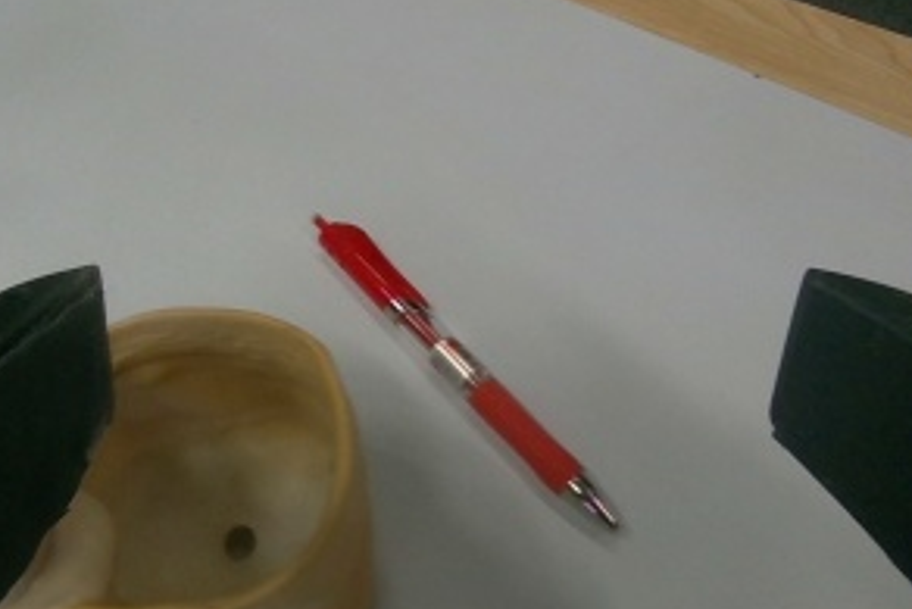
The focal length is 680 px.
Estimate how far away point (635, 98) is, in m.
0.300
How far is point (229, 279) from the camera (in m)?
0.262
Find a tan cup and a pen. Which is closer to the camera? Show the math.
Tan cup: pixel (226, 482), depth ≈ 20.0 cm
Pen: pixel (351, 248), depth ≈ 25.5 cm
Comparison: 20.0 < 25.5
Answer: tan cup
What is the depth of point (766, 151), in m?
0.274
